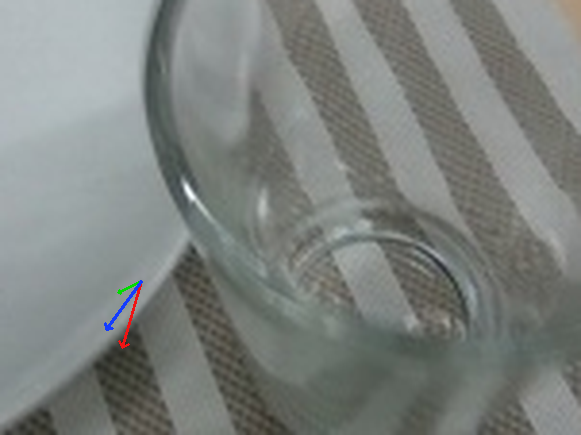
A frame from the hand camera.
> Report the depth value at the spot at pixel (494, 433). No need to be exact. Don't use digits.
Eighteen centimetres
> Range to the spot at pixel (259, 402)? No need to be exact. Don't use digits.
Eighteen centimetres
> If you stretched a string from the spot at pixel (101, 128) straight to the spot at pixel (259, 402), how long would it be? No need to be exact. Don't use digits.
Seven centimetres
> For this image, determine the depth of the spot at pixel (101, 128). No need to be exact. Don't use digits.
Twenty centimetres
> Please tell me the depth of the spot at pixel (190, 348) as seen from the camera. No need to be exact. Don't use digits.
Nineteen centimetres
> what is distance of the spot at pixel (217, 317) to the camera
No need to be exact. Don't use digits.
Nineteen centimetres
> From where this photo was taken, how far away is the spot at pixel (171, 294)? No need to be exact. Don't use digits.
Nineteen centimetres
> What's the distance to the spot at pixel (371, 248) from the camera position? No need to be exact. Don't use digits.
Nineteen centimetres
